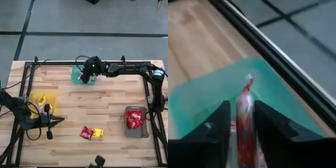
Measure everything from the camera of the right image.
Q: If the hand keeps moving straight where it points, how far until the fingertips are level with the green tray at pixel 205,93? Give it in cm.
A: The along-axis distance from the fingertips to the green tray at pixel 205,93 works out to 9.2 cm.
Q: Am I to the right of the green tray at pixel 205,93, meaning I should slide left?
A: yes
